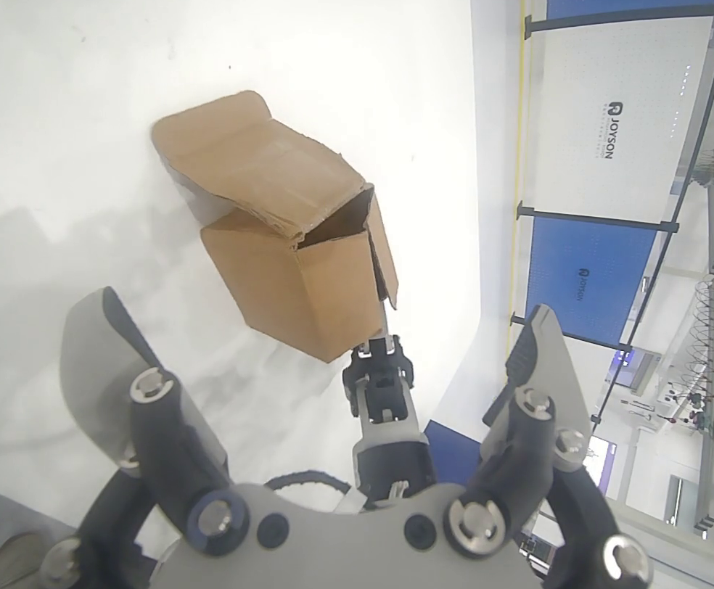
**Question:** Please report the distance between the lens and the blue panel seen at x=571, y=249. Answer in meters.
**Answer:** 3.104 m

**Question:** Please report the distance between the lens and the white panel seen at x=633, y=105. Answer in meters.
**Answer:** 2.231 m

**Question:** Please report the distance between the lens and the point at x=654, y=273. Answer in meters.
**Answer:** 2.808 m

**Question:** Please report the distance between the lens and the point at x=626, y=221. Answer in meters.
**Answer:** 2.697 m

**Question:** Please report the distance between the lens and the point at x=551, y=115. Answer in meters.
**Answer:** 2.597 m

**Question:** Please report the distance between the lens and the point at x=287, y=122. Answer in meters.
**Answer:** 0.242 m

